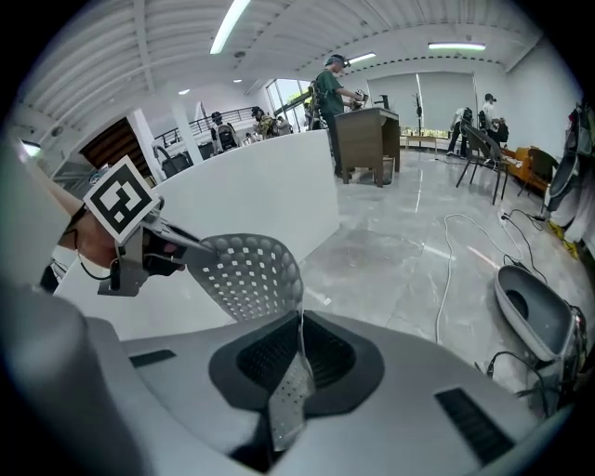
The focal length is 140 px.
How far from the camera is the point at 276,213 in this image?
54.4cm

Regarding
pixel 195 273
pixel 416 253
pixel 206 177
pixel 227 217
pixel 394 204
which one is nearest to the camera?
pixel 195 273

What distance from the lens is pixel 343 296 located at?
1.724 ft

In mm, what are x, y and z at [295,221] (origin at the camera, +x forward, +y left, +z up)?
(624, 26, 87)

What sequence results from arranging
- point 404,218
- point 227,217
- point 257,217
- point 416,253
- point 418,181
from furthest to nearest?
point 418,181 → point 404,218 → point 416,253 → point 257,217 → point 227,217

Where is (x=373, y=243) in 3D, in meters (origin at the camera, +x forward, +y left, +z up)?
(0.708, -0.389, -0.011)

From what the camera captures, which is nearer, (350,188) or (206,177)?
(206,177)

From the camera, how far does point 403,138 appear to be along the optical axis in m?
3.161

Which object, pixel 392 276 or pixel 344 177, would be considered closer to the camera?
pixel 392 276

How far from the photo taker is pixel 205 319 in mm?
462

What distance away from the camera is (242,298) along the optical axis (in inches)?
8.31

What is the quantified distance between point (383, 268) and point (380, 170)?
3.520ft

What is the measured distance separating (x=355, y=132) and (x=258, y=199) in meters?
1.274

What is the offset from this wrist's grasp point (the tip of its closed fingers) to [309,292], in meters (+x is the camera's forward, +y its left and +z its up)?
(0.473, -0.042, -0.166)

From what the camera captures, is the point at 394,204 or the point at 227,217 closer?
the point at 227,217

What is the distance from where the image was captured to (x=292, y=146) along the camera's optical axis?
0.485 meters

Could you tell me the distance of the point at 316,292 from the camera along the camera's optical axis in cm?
56.9

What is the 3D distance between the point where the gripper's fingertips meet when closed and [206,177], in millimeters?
423

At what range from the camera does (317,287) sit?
0.587 metres

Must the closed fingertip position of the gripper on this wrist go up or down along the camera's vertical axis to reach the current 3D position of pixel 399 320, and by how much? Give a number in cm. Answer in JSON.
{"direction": "down", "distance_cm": 21.9}

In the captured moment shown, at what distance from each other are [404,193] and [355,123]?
0.797 meters

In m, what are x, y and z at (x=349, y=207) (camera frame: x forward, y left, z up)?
(1.073, -0.385, 0.266)

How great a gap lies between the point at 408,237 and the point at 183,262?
909 mm

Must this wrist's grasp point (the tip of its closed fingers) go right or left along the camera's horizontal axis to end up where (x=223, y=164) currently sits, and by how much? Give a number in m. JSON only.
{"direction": "left", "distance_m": 0.222}

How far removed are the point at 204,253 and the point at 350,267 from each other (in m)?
0.587

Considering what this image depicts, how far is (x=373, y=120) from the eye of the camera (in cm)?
91.7

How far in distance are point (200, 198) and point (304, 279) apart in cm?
52.0
